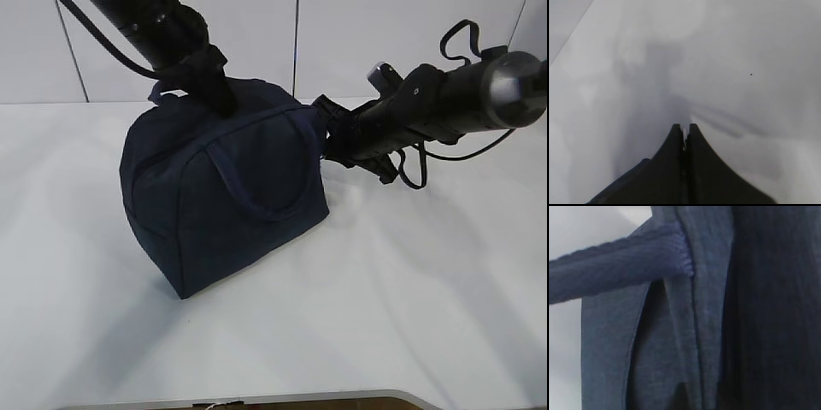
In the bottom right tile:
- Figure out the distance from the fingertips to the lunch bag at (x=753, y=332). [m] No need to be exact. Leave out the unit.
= 0.03
